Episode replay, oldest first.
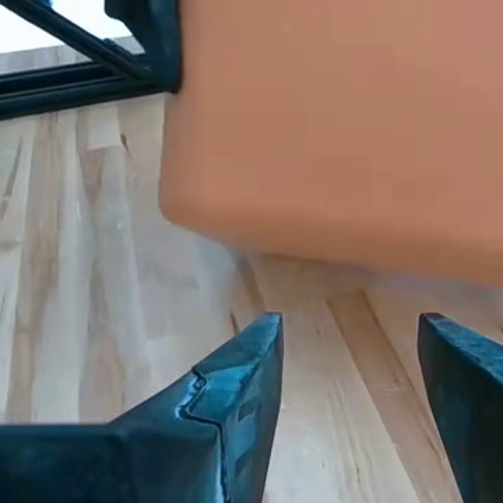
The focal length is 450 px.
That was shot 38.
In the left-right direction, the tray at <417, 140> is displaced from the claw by 3.7 cm right.
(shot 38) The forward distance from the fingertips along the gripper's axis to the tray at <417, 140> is 10.9 cm.
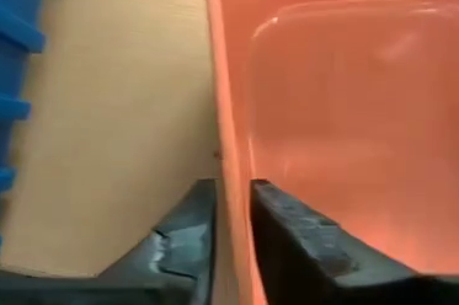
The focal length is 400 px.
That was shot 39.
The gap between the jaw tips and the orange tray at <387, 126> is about 12.6 cm.
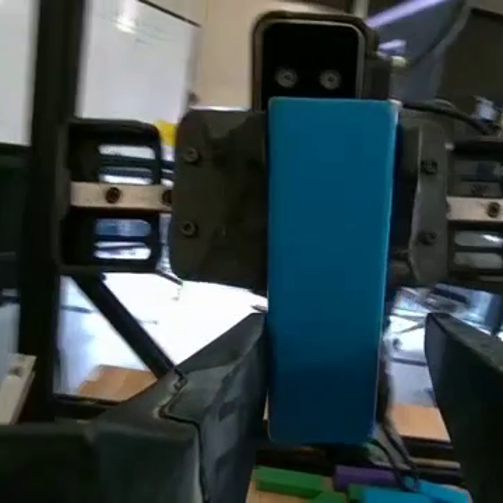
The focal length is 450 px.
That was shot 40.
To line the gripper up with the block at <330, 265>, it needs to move 0.6 cm left.
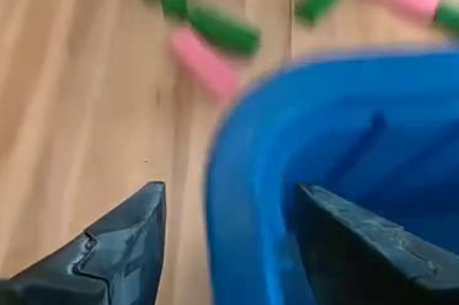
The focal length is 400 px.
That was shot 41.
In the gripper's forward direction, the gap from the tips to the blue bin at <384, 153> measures 5.2 cm.
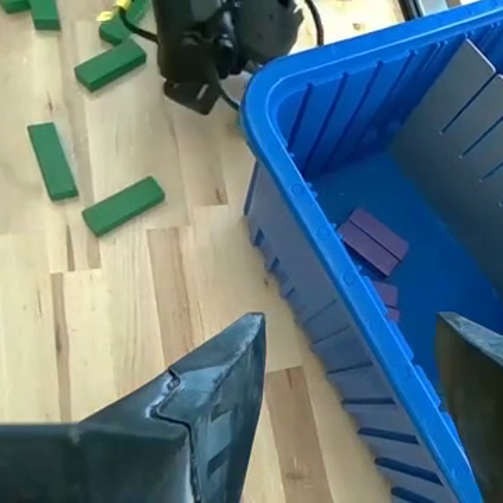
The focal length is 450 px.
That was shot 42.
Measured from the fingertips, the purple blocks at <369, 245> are 40.2 cm away.
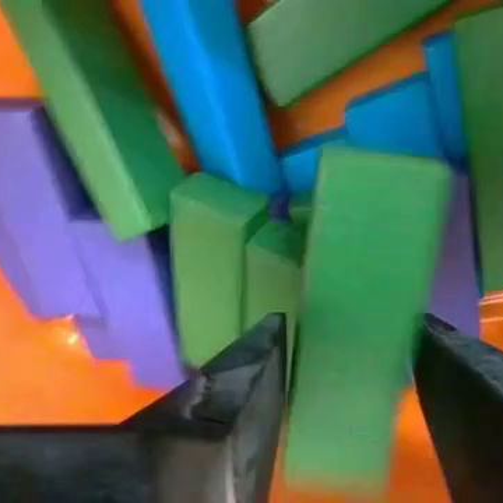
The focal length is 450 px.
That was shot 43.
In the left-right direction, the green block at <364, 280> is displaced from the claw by 0.1 cm right.
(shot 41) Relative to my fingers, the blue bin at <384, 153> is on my right.
